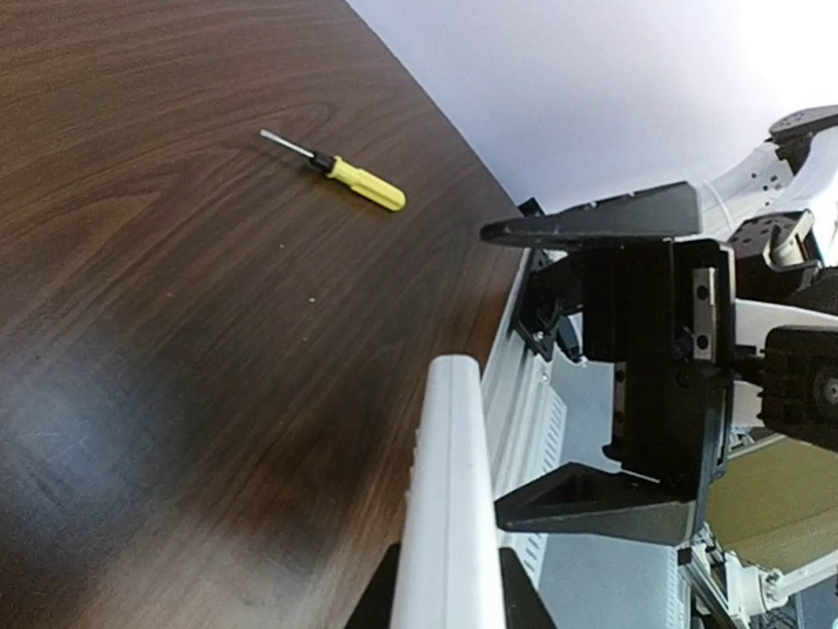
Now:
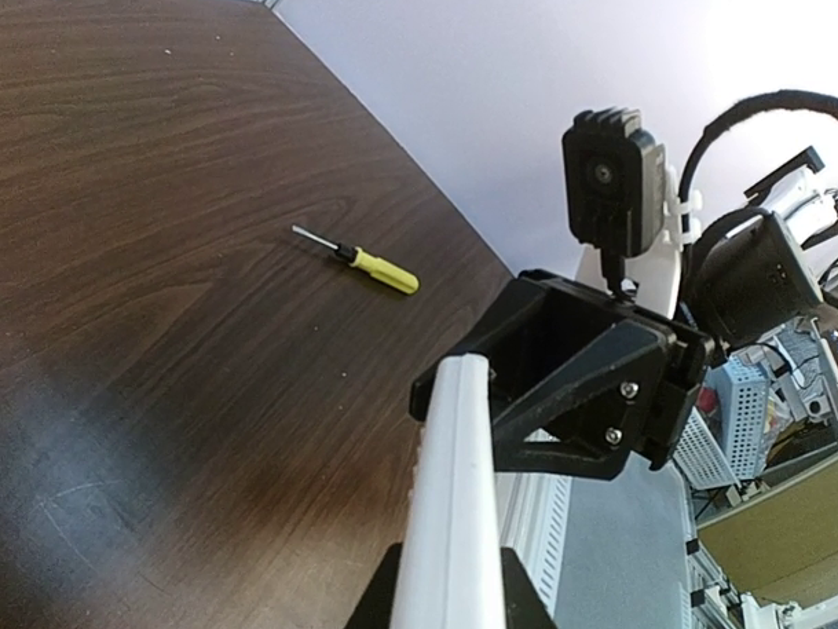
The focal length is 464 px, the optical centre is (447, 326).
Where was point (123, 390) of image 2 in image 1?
[42, 322]
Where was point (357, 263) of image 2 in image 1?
[334, 174]
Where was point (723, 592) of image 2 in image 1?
[708, 550]
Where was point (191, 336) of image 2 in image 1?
[129, 255]
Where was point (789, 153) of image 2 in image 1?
[815, 99]
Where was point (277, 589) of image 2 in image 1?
[221, 560]
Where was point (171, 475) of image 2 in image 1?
[95, 425]
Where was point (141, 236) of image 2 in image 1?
[78, 141]
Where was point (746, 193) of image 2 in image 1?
[776, 130]
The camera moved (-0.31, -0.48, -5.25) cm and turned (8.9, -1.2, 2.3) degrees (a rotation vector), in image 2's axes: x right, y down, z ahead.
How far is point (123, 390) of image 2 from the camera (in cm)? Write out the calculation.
Match in image 1: (42, 322)
Lens distortion: too large to triangulate
Depth by eye ≈ 21.0 cm
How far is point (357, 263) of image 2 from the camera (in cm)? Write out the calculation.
Match in image 1: (334, 174)
Lens distortion: too large to triangulate
Depth by eye ≈ 42.2 cm
